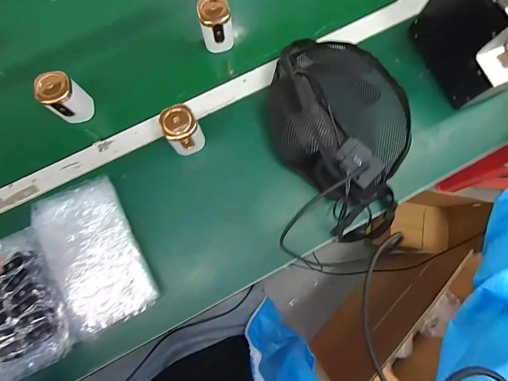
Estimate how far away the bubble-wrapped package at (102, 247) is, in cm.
42.6
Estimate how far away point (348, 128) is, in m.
0.401
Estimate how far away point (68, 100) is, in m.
0.431
